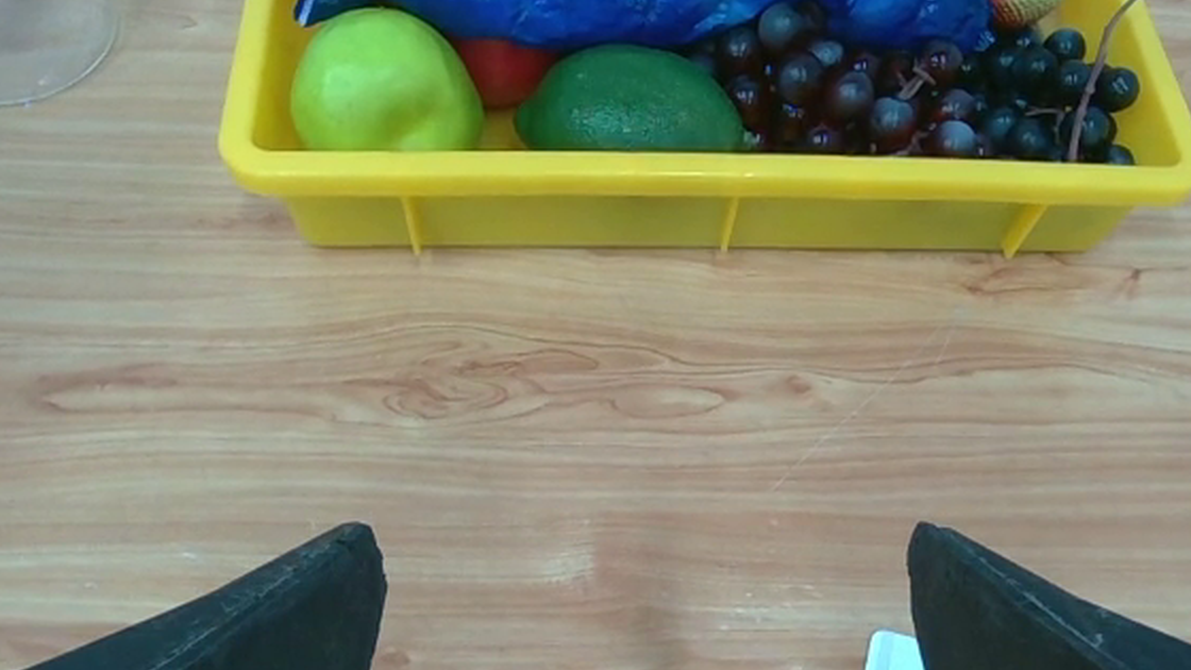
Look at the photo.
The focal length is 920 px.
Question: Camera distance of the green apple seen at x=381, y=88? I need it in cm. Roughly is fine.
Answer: 32

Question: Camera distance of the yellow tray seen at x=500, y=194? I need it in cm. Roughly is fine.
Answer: 33

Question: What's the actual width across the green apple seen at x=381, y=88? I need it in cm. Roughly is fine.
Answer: 6

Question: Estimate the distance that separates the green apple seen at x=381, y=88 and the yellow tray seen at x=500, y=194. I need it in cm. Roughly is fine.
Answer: 6

